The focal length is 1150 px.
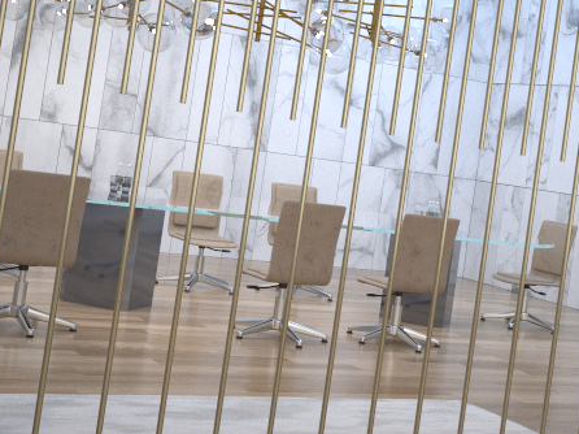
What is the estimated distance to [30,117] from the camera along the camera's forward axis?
12.0 m

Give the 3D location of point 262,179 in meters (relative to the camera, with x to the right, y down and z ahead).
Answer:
(-0.30, -0.43, 13.25)

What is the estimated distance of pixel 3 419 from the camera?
17.0ft

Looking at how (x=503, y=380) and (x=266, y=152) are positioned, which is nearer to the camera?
(x=503, y=380)

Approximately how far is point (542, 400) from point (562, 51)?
7004 mm

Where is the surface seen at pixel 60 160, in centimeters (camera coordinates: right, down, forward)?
(-238, -60, 1215)

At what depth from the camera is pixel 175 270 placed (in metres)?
11.4

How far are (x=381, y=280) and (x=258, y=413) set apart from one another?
2.99m

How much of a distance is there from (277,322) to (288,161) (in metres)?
5.30

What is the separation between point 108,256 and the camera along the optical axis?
855cm

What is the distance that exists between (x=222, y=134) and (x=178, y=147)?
21.2 inches

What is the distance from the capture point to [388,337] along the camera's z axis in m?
9.00

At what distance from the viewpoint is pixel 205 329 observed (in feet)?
27.1

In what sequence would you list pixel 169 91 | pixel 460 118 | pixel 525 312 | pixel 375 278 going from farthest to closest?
1. pixel 169 91
2. pixel 525 312
3. pixel 375 278
4. pixel 460 118

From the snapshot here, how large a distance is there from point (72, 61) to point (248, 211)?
791 centimetres

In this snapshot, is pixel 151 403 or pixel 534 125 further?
pixel 534 125

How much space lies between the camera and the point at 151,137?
12.6m

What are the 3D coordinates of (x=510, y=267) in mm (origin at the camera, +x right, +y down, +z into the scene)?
(2672, 603, 13857)

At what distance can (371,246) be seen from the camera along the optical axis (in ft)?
46.0

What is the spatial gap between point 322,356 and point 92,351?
161cm

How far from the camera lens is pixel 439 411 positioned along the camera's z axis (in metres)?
6.48

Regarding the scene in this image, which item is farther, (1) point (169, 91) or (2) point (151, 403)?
(1) point (169, 91)

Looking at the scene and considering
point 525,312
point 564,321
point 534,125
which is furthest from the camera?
point 534,125
